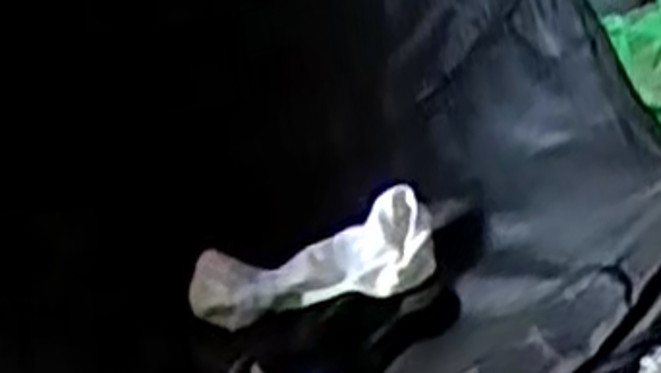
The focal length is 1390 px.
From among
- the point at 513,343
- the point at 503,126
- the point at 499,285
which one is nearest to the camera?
the point at 513,343

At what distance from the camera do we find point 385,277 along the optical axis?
1.025 metres

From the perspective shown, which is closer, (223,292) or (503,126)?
(223,292)

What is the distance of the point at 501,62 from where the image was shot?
1128 millimetres

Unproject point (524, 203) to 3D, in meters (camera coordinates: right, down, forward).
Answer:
(0.144, 0.013, 1.020)

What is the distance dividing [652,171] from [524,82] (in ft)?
0.746

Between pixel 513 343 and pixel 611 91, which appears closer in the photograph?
pixel 513 343

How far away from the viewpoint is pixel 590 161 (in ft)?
3.298

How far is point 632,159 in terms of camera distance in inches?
39.39

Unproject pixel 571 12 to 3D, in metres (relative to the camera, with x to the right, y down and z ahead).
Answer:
(0.223, -0.162, 1.284)

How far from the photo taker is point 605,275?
2.878ft

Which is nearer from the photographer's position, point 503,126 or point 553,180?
point 553,180

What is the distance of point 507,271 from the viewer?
1000mm

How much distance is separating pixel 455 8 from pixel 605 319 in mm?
492

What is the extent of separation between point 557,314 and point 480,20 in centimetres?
45.2

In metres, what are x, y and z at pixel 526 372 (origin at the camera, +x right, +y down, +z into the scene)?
(0.121, 0.115, 0.849)

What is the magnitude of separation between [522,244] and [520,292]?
0.210 ft

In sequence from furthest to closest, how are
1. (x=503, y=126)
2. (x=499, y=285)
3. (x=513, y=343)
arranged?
(x=503, y=126)
(x=499, y=285)
(x=513, y=343)

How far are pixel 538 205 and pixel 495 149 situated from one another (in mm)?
153

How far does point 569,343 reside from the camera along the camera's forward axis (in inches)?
32.61

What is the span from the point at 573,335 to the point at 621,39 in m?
1.210

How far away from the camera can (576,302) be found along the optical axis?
2.843 ft

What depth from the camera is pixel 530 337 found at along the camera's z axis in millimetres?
871
